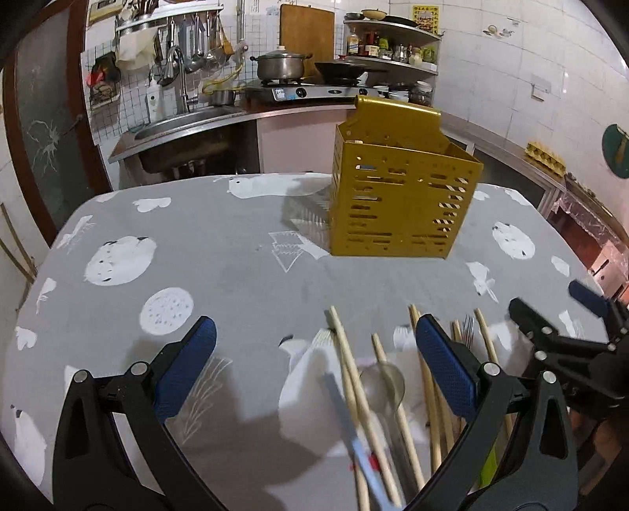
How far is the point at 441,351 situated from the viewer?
0.08m

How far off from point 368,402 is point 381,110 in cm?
28.1

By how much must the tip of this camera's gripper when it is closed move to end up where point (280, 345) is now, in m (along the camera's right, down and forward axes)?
(-0.028, 0.045, 0.061)

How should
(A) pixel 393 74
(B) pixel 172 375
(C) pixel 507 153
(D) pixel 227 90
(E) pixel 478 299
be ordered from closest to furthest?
(B) pixel 172 375 → (E) pixel 478 299 → (C) pixel 507 153 → (D) pixel 227 90 → (A) pixel 393 74

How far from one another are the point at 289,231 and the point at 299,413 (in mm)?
206

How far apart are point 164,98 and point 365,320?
4.789 ft

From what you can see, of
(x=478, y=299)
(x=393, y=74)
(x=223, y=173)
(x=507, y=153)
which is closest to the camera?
(x=478, y=299)

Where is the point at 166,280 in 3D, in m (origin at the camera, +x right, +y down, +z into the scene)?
(-0.162, 0.032, 0.229)

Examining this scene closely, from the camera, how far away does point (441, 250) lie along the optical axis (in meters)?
0.27

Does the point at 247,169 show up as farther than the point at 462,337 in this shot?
Yes

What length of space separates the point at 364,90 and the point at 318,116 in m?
0.38

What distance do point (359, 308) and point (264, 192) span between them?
0.23 meters

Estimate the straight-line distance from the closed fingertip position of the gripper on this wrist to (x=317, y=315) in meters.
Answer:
0.09

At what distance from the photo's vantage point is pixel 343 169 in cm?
20.6

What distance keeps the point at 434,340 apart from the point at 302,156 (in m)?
1.21

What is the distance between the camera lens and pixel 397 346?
19.1 cm

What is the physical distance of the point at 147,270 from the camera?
236 mm

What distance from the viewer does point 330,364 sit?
7.11 inches

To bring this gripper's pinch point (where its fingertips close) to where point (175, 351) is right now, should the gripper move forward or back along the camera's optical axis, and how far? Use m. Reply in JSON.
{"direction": "back", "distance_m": 0.056}

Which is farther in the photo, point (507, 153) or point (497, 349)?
point (507, 153)

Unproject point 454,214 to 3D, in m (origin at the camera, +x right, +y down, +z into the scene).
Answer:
(0.157, -0.040, 0.239)

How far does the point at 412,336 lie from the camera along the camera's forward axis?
0.648 feet

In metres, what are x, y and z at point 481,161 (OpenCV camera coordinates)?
(0.888, -0.472, 1.003)

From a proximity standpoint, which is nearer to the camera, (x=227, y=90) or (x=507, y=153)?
(x=507, y=153)

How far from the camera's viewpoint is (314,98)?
1039 mm

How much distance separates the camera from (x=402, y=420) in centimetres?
13.8

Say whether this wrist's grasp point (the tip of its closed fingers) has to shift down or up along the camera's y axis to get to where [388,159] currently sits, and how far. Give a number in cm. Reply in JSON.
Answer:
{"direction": "up", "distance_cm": 11.5}
